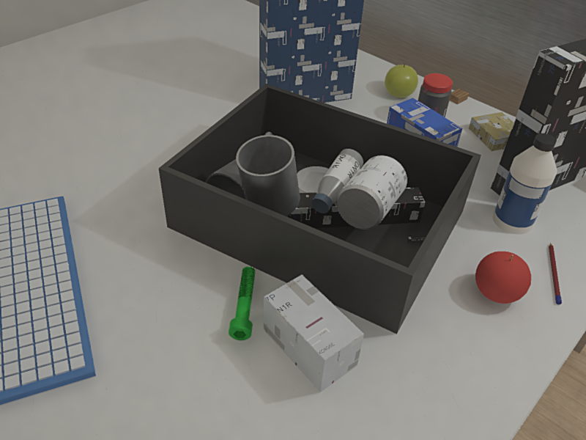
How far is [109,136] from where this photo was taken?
1099mm

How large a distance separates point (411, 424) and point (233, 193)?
1.547ft

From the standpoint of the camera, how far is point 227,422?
679 millimetres

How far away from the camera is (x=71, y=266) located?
83.2cm

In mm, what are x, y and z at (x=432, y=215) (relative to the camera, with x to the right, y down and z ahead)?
(236, -7, 964)

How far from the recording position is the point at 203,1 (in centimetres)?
159.7

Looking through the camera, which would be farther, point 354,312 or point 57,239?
point 57,239

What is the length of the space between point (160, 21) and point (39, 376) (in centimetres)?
106.4

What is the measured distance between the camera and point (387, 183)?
0.832 metres

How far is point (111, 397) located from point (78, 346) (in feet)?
0.274

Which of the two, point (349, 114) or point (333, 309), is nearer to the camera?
point (333, 309)

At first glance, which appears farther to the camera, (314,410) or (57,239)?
(57,239)

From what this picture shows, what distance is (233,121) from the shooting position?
96.3 cm

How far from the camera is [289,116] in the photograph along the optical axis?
40.91 inches

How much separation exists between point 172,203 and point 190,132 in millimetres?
288

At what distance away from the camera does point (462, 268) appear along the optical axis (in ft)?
2.890

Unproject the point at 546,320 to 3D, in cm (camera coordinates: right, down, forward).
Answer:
(36.2, 14.3, 81.4)
